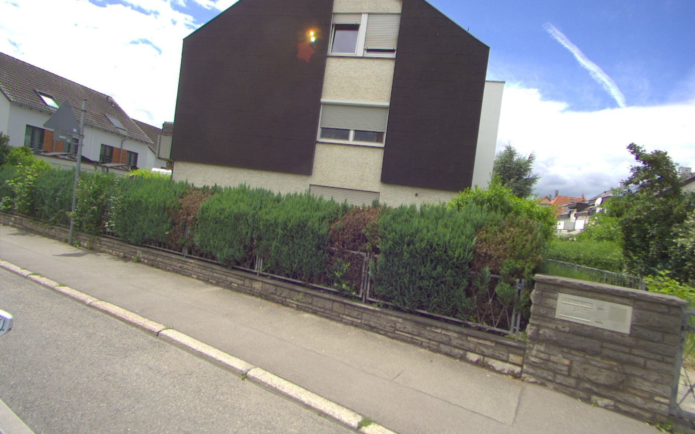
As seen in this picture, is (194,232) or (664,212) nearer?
(194,232)

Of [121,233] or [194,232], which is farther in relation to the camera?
[121,233]

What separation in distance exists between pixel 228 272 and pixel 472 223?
4160mm

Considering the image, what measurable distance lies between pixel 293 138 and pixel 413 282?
8532 mm

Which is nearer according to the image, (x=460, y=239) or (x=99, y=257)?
(x=460, y=239)

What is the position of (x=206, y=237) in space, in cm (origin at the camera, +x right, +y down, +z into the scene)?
(-268, 20, 670)

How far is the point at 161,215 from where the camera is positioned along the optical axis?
24.3 ft

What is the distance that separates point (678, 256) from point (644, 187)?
225 centimetres

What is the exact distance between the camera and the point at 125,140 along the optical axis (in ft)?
110

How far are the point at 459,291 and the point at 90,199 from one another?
8.75 m

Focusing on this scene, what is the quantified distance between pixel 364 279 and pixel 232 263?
2.67m

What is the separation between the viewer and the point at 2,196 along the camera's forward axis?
1134 cm

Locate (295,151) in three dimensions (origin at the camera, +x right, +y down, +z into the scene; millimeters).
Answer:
(-1787, -2416, 11970)

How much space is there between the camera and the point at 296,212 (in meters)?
5.84

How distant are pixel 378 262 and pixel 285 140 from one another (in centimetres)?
801

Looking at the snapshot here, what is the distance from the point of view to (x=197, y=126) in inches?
501

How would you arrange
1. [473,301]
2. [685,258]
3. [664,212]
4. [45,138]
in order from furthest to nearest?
[45,138] > [664,212] > [685,258] > [473,301]

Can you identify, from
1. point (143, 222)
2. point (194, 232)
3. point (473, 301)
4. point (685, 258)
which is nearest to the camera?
point (473, 301)

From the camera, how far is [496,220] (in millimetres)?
4570

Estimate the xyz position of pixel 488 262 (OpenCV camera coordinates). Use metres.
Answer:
(1.69, 0.42, 4.33)

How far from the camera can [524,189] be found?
36204 mm

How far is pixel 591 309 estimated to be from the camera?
364 cm

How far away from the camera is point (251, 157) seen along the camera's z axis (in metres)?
12.2
